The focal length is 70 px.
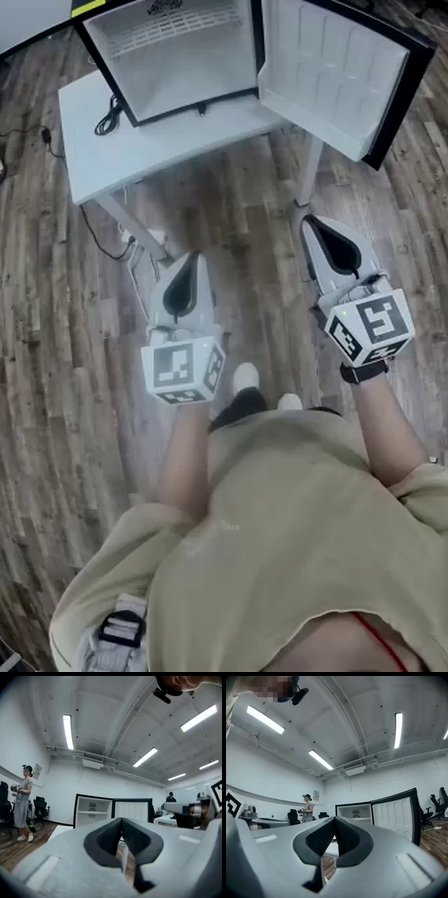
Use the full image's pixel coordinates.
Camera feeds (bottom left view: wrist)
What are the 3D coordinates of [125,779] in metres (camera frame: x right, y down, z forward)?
(0.840, -0.457, 3.827)

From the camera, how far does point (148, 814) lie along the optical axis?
503 millimetres

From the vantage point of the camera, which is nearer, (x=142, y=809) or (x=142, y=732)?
(x=142, y=809)

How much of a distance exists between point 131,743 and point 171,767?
3.425 meters

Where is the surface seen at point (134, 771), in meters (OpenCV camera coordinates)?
(1.455, -0.989, 3.820)

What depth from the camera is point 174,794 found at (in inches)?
150.77

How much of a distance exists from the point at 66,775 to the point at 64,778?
19.3cm

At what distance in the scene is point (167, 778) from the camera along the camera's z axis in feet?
14.855

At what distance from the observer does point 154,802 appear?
4.291 m

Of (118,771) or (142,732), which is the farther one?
(118,771)

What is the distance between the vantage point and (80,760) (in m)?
3.185

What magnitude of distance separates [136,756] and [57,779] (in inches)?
163.56

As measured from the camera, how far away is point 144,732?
179.3cm

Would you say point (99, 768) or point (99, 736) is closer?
point (99, 736)

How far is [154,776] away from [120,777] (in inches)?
111.06

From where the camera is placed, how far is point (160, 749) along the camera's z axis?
7.671ft

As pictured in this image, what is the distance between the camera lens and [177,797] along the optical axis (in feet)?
11.575
